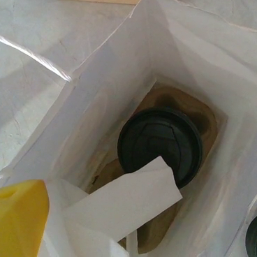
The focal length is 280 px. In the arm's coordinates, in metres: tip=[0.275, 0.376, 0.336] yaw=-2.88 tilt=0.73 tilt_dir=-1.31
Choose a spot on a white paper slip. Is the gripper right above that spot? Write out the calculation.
White paper slip: pixel (132, 194)
Where the gripper would land: (153, 177)
Error right in the picture ≈ -0.018 m
Error up in the picture ≈ -0.015 m
Picture right, in the arm's axes = (cos(yaw), sin(yaw)) = (cos(-2.88), sin(-2.88)) = (-0.966, -0.259)
Picture up, in the arm's axes = (-sin(yaw), cos(yaw)) = (0.259, -0.966)
Move = error right × picture right + error up × picture up = -0.018 × (-0.966, -0.259) + (-0.015) × (0.259, -0.966) = (0.014, 0.019) m
New position = tip + move = (0.275, 0.376) + (0.014, 0.019) = (0.289, 0.395) m
Length of the move = √(0.014² + 0.019²) = 0.024 m
Lined up (within 0.02 m)? 0.024 ≥ 0.02, so no
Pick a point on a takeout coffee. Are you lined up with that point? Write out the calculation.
Takeout coffee: pixel (160, 147)
Where the gripper would land: (153, 177)
Error right in the picture ≈ 0.007 m
Error up in the picture ≈ 0.027 m
Picture right, in the arm's axes = (cos(yaw), sin(yaw)) = (cos(-2.88), sin(-2.88)) = (-0.966, -0.259)
Picture up, in the arm's axes = (-sin(yaw), cos(yaw)) = (0.259, -0.966)
Move = error right × picture right + error up × picture up = 0.007 × (-0.966, -0.259) + 0.027 × (0.259, -0.966) = (0.000, -0.028) m
New position = tip + move = (0.275, 0.376) + (0.000, -0.028) = (0.275, 0.348) m
Length of the move = √(0.000² + (-0.028)²) = 0.028 m
Lined up (within 0.02 m)? 0.028 ≥ 0.02, so no
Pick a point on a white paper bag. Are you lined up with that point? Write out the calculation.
White paper bag: pixel (237, 82)
Where the gripper would land: (153, 177)
Error right in the picture ≈ 0.072 m
Error up in the picture ≈ 0.076 m
Picture right, in the arm's axes = (cos(yaw), sin(yaw)) = (cos(-2.88), sin(-2.88)) = (-0.966, -0.259)
Picture up, in the arm's axes = (-sin(yaw), cos(yaw)) = (0.259, -0.966)
Move = error right × picture right + error up × picture up = 0.072 × (-0.966, -0.259) + 0.076 × (0.259, -0.966) = (-0.050, -0.092) m
New position = tip + move = (0.275, 0.376) + (-0.050, -0.092) = (0.225, 0.284) m
Length of the move = √((-0.050)² + (-0.092)²) = 0.105 m
Lined up (within 0.02 m)? 0.105 ≥ 0.02, so no
